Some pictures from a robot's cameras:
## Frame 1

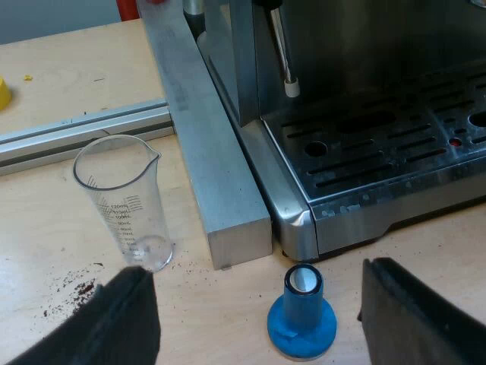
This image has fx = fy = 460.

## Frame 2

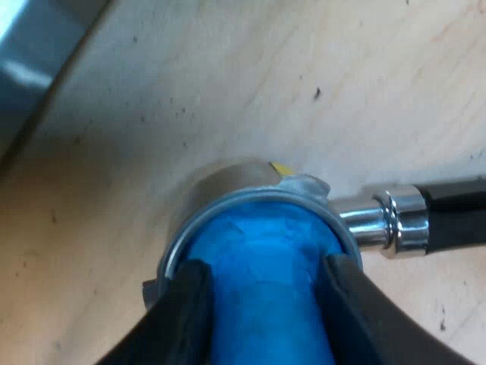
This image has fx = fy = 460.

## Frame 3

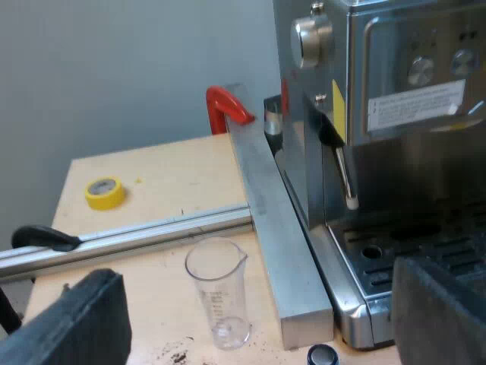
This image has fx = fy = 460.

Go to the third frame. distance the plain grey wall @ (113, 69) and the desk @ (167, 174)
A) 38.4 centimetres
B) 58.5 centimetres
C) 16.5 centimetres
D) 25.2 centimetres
D
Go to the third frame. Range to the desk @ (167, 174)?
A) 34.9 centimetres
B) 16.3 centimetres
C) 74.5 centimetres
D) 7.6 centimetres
C
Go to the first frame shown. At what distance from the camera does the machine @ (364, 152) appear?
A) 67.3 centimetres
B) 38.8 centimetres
B
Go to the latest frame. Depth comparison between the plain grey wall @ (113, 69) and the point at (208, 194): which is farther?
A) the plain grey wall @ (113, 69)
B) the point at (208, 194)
A
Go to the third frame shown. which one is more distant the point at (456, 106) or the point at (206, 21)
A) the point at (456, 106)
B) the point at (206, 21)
B
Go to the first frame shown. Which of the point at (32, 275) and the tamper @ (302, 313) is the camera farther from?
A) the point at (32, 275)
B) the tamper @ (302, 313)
A
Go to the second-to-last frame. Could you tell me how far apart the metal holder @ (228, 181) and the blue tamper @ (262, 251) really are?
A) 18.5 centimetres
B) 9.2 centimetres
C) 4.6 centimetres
C
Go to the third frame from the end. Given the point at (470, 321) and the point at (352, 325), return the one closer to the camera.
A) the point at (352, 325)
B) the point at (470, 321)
B
